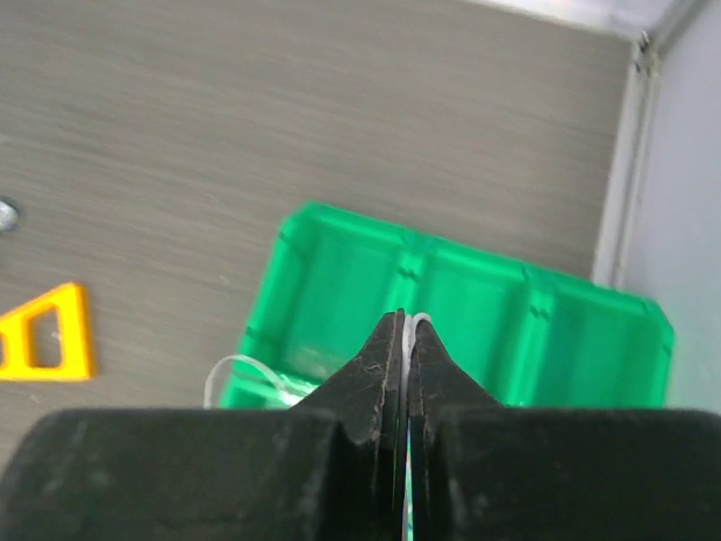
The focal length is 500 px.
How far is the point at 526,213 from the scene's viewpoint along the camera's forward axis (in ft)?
1.763

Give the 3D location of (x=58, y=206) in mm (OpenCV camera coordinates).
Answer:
(-320, -69, 573)

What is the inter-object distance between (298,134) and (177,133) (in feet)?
0.442

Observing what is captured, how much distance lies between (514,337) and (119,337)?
1.286 feet

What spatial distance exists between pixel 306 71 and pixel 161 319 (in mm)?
320

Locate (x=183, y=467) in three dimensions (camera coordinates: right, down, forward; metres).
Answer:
(-0.011, 0.013, 0.034)

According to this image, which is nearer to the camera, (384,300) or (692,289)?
(692,289)

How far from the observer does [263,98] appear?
59.1 centimetres

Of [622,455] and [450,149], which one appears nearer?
[622,455]

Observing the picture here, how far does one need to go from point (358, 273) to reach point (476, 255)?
124 mm

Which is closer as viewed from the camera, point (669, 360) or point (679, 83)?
point (669, 360)

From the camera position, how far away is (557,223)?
20.95 inches

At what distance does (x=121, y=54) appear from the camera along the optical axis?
616mm

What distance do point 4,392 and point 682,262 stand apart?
663 mm

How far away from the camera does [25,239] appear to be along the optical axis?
0.566 metres

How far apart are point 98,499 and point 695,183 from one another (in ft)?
1.770

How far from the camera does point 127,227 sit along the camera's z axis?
56.3cm

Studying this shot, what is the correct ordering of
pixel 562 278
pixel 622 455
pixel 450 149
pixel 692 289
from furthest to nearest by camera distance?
pixel 450 149 > pixel 562 278 > pixel 692 289 > pixel 622 455

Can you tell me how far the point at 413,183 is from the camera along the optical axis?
554 mm

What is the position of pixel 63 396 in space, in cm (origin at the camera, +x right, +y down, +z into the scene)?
(-28.8, 12.3, 52.3)

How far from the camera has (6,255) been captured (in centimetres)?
56.3

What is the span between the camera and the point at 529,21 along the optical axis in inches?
23.52

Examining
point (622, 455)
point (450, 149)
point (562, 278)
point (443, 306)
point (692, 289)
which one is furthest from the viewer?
point (450, 149)
